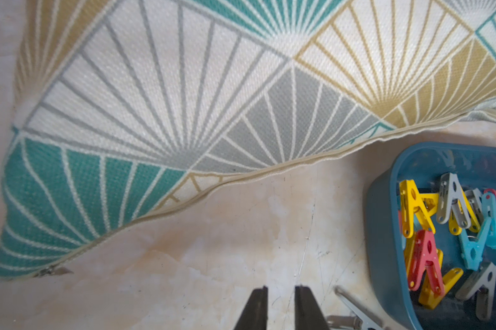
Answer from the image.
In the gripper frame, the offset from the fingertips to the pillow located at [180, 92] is 4.6 centimetres to the left, 7.7 centimetres up and 4.2 centimetres forward.
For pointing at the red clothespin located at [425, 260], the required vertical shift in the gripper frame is down.
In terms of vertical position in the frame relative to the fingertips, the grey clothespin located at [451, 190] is further up.
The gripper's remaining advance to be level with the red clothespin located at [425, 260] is 8.8 centimetres.
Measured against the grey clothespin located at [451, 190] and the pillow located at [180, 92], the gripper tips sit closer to the pillow.
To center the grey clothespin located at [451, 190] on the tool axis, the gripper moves 18.6 centimetres to the right and 2.7 centimetres down.
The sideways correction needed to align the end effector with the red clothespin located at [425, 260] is 14.1 centimetres to the right.
